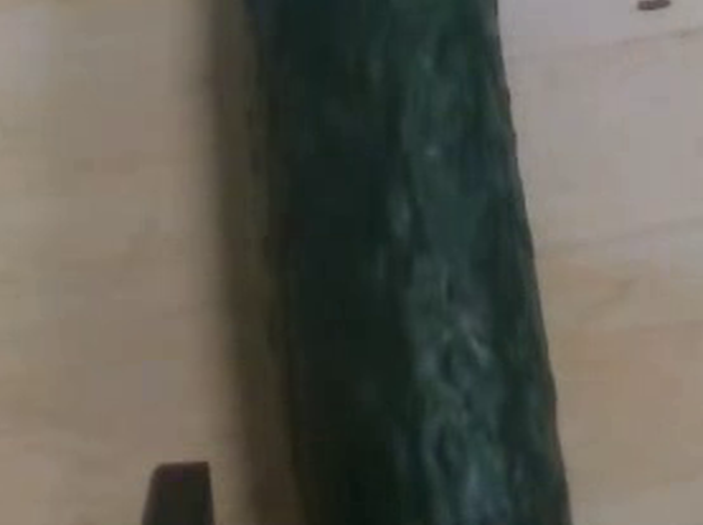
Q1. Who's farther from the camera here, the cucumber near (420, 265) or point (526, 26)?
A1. point (526, 26)

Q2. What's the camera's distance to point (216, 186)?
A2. around 23.0 centimeters

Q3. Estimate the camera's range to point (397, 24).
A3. around 20.5 centimeters

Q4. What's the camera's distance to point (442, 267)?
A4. around 19.4 centimeters

